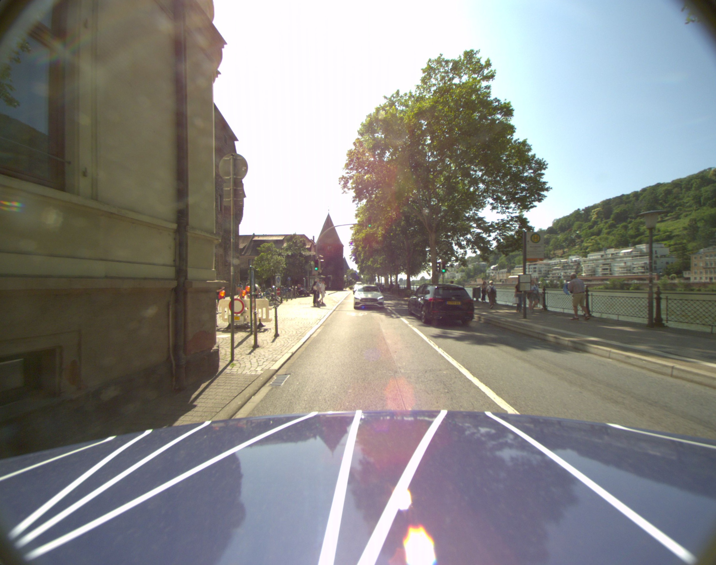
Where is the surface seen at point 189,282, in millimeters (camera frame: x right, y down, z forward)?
(-2566, -40, 3790)

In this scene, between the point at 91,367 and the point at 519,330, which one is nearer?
the point at 91,367

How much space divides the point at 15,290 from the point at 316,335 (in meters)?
6.45

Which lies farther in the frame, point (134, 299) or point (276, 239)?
point (276, 239)

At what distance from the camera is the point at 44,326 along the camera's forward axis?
2284 millimetres

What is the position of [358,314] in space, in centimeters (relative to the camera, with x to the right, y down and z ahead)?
(-2, 157, 1334)

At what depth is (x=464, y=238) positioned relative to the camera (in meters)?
24.2

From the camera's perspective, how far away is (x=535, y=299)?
12.4 metres

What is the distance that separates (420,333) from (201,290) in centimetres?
658

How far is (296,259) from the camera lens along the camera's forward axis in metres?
28.1

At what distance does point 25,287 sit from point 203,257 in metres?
2.00

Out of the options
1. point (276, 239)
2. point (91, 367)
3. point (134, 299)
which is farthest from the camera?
point (276, 239)

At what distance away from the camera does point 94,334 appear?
2669mm

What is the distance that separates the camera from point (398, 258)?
46043 millimetres

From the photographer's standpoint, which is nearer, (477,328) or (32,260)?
(32,260)

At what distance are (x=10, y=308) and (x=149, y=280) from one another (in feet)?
4.18

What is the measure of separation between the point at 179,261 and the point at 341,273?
6181 centimetres

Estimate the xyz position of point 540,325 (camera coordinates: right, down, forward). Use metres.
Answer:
(6.82, 1.53, 9.49)

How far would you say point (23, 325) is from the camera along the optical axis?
216 centimetres

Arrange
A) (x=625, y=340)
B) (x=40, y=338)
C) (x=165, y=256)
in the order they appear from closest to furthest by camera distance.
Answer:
(x=40, y=338), (x=165, y=256), (x=625, y=340)

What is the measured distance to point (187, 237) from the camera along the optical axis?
3757mm

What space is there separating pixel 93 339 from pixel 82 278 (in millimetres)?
649

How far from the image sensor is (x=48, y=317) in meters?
2.32
